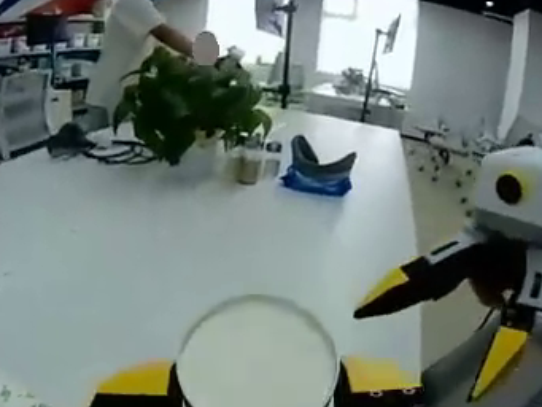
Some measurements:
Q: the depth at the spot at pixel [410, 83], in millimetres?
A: 4890 mm
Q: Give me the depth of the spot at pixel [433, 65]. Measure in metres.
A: 4.670 m
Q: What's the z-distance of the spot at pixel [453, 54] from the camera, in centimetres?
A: 449.6 cm
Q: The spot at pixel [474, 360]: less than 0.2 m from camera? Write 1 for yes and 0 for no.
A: 0
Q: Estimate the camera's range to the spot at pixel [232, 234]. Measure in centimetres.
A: 63.2 cm
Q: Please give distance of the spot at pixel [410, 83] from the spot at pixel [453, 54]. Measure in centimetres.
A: 92.8 cm
